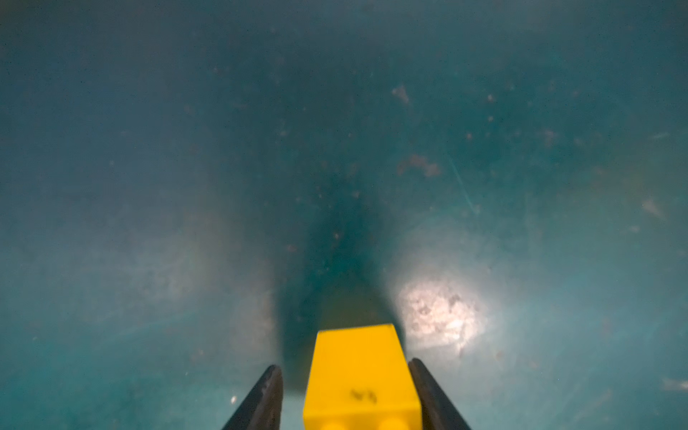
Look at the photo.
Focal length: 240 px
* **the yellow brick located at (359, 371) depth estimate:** 8 centimeters
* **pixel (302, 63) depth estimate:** 8 centimeters
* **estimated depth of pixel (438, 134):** 9 centimeters
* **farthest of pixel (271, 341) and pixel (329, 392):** Pixel (271, 341)
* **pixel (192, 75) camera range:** 8 centimeters
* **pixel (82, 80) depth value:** 9 centimeters
